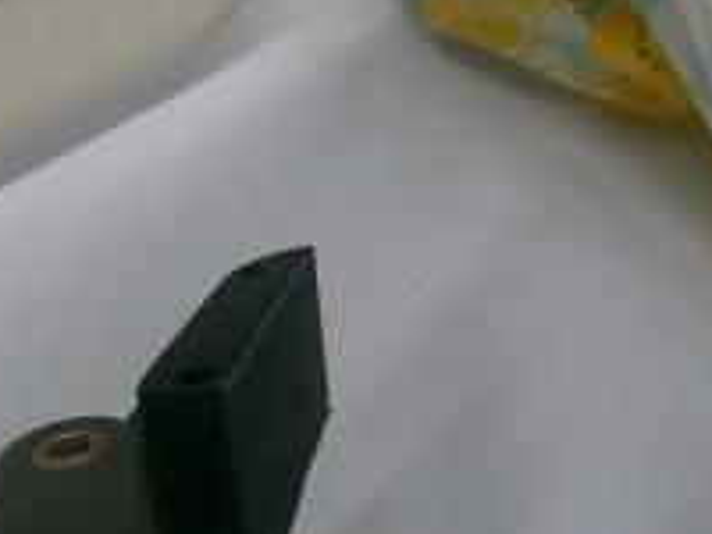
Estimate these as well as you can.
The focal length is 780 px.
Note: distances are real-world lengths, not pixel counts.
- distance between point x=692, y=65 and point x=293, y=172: 9.7cm
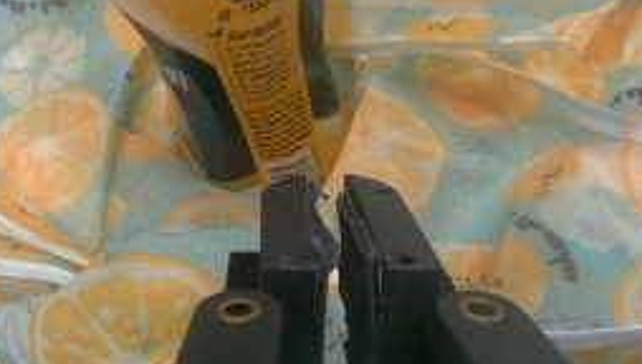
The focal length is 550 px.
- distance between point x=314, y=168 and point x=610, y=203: 8.6cm
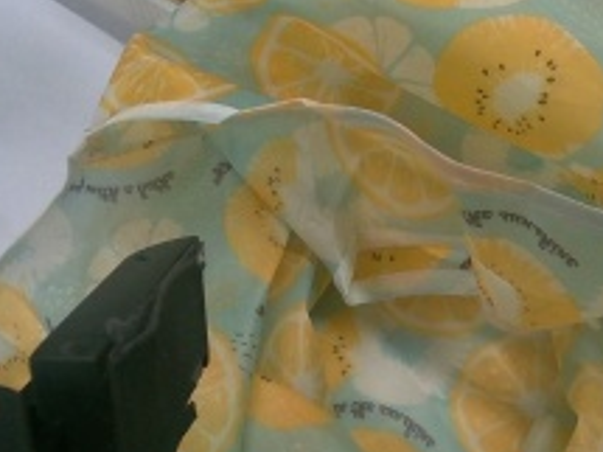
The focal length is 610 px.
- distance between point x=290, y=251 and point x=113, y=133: 6.5cm
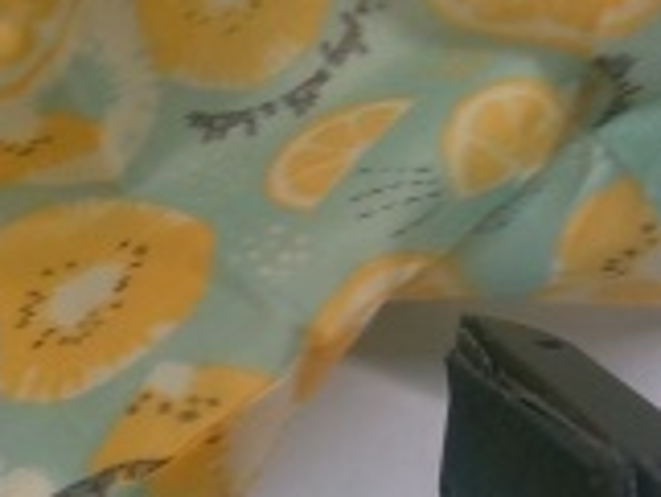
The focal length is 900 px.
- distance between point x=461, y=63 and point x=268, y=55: 4.0cm
